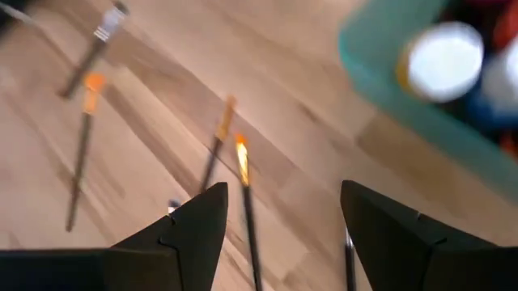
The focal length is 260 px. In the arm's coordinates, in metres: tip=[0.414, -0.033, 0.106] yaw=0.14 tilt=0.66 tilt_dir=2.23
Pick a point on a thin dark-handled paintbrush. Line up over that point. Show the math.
Thin dark-handled paintbrush: at (239, 145)
Where the gripper would land: (326, 194)
Offset right in the picture ≈ -0.075 m
Offset up in the picture ≈ 0.044 m
Picture right, in the arm's axes = (cos(yaw), sin(yaw)) = (cos(0.14), sin(0.14)) = (0.990, 0.140)
Picture up, in the arm's axes = (-sin(yaw), cos(yaw)) = (-0.140, 0.990)
Move = offset right × picture right + offset up × picture up = -0.075 × (0.990, 0.140) + 0.044 × (-0.140, 0.990) = (-0.080, 0.033) m
New position = tip + move = (0.414, -0.033) + (-0.080, 0.033) = (0.334, 0.000) m
Length of the move = √((-0.080)² + 0.033²) = 0.087 m
Already lined up (within 0.02 m)? 0.087 ≥ 0.02, so no
